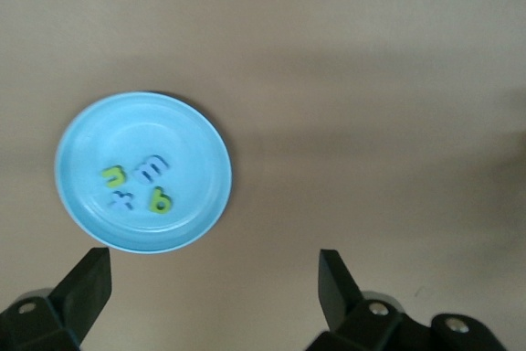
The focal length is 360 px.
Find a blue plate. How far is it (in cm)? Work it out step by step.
Position in the image: (143, 168)
Opposite edges: (55, 172), (231, 172)
Apparent span = 231 - 55 = 176 px
Real span ≈ 20.0 cm
Distance from the camera = focal length * real span / apparent span = 360 * 20.0 / 176 = 40.9 cm
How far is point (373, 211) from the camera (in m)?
0.473
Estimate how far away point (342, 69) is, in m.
0.421
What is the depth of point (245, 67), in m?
0.411
